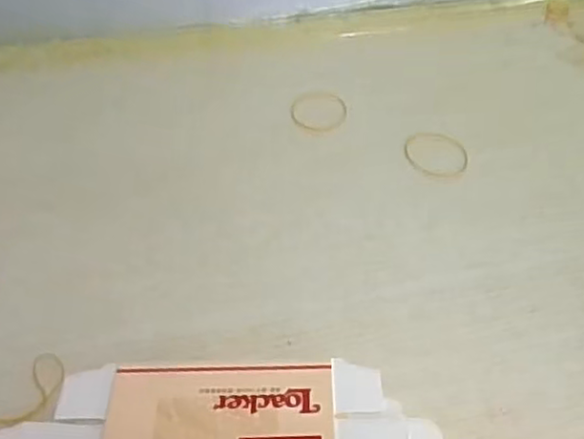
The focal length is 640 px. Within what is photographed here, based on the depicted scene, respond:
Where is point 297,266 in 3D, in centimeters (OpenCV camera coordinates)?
(0.4, 3.2, 43.2)

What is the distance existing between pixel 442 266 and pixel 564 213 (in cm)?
10.7

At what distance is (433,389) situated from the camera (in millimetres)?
359

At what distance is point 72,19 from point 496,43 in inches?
15.54

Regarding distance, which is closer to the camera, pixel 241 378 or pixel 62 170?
pixel 241 378

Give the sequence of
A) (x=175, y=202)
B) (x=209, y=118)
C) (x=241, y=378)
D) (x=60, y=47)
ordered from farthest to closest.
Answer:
1. (x=60, y=47)
2. (x=209, y=118)
3. (x=175, y=202)
4. (x=241, y=378)

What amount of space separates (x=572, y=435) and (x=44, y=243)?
1.159 feet

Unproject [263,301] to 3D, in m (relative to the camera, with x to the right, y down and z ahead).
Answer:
(-0.018, 0.052, 0.413)

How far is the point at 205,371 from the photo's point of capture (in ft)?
1.001

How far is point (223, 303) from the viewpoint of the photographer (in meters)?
0.412

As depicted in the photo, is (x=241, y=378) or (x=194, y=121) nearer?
(x=241, y=378)

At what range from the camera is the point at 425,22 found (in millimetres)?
644

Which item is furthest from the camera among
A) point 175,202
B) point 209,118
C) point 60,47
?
point 60,47

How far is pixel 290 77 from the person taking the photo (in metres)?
0.574

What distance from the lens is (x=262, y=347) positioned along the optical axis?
38.2cm

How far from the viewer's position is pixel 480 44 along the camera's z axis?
0.611 meters

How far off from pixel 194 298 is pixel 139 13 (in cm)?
32.7

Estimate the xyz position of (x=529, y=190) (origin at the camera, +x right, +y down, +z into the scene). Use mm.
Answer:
(177, -22, 470)

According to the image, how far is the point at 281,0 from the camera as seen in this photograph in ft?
2.096

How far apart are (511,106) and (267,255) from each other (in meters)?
0.251

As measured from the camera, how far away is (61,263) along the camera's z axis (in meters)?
0.434

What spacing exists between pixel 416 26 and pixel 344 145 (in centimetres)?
20.0

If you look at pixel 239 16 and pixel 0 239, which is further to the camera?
pixel 239 16
